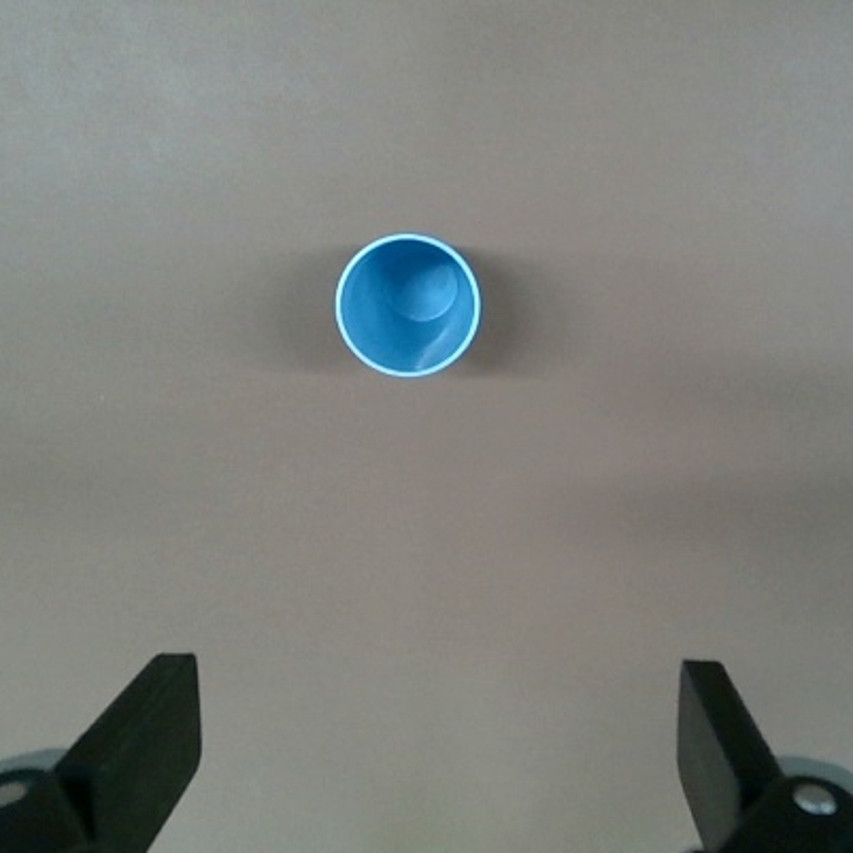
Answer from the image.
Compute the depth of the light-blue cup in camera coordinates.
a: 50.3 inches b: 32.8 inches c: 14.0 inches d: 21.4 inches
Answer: d
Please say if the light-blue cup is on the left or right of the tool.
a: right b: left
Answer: b
